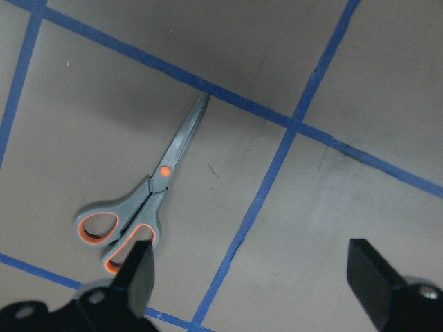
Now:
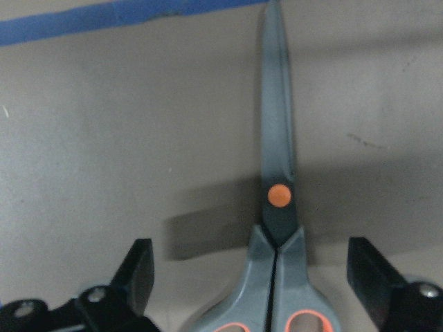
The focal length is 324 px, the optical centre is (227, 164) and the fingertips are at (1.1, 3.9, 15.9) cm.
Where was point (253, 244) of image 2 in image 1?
[142, 185]
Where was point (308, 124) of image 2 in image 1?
[194, 150]
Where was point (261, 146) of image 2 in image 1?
[169, 147]
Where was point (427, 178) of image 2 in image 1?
[229, 200]
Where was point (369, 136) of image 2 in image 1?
[216, 170]
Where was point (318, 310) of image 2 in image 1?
[153, 228]
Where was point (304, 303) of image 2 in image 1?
[149, 222]
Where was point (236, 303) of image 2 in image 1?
[120, 205]
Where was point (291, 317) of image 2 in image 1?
[140, 224]
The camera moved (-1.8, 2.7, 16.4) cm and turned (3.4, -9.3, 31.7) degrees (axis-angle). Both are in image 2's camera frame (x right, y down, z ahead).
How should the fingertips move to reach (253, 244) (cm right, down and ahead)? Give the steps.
In image 1: (142, 185)
Lens distortion: small, but the shift is too small to rely on once the turn is undone
Depth ≈ 15.0 cm
Right of the camera = (x - centre x) × depth / focal length = (253 - 227) × 15.0 / 324 = 1.2 cm
Down from the camera = (y - centre y) × depth / focal length = (244 - 164) × 15.0 / 324 = 3.7 cm
Offset = (right, down, depth) - fingertips = (1.2, 3.7, 15.0) - (1.1, 3.9, 15.9) = (0.1, -0.2, -0.9) cm
Would the fingertips close on that exact spot? yes
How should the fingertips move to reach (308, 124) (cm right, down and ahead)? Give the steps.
In image 1: (194, 150)
Lens distortion: small
Corrected for the turn = (194, 150) rotated by (-3.4, 9.3, -31.7) degrees = (247, 174)
Shift in x = 247 - 308 = -61 px
Pixels from centre = 247 - 227 = 20 px
Depth = (focal length × move right - pixels from centre × move ahead) / shift = (324 × (-1.8) - 20 × 16.4) / (-61) = (-583.2 - 328) / (-61) = -911.2 / (-61) = 14.9 cm
Right of the camera = (x - centre x) × depth / focal length = (308 - 227) × 14.9 / 324 = 3.7 cm
Down from the camera = (y - centre y) × depth / focal length = (124 - 164) × 14.9 / 324 = -1.8 cm
Offset = (right, down, depth) - fingertips = (3.7, -1.8, 14.9) - (1.1, 3.9, 15.9) = (2.6, -5.7, -1.0) cm
Would the fingertips close on that exact spot? no
